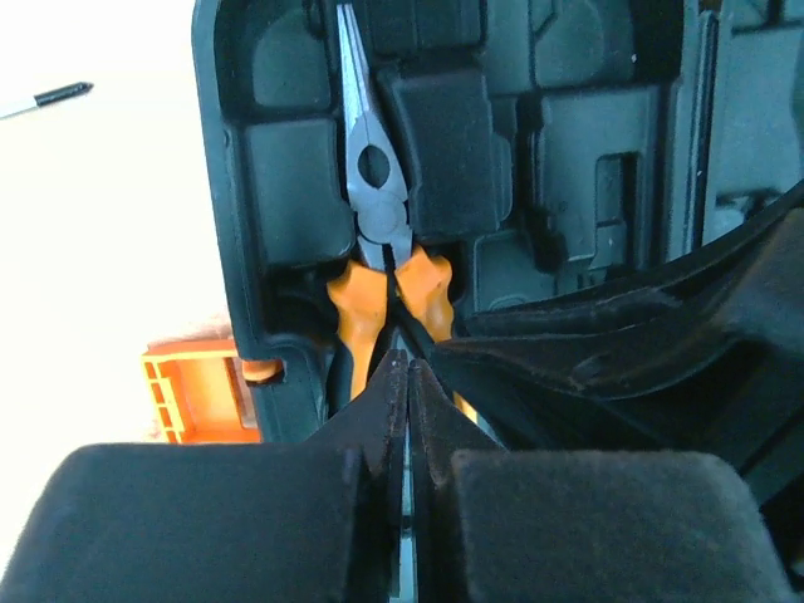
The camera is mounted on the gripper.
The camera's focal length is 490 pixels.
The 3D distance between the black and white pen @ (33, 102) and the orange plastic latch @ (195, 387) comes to 10 centimetres.
